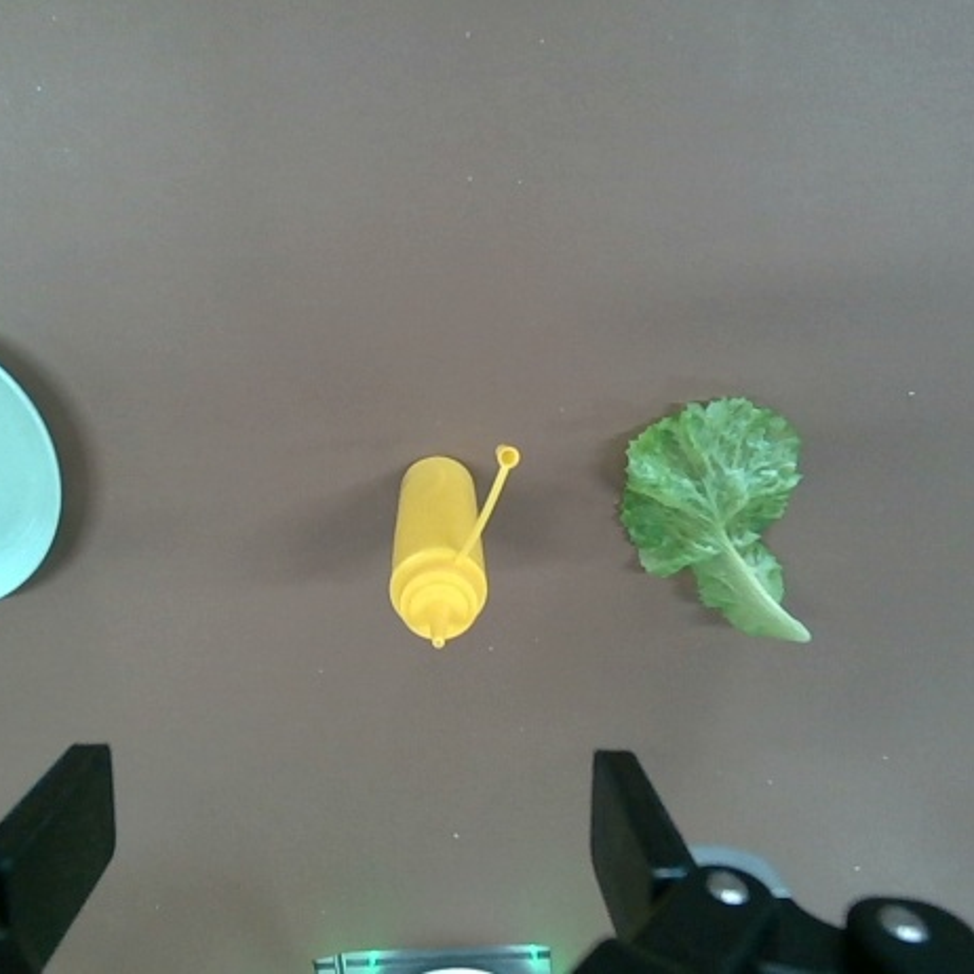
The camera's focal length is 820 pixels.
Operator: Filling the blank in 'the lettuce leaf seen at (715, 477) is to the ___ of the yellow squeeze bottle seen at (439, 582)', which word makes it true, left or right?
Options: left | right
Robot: right
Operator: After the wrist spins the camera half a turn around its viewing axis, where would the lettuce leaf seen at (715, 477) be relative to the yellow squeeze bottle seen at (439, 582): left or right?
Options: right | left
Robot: left
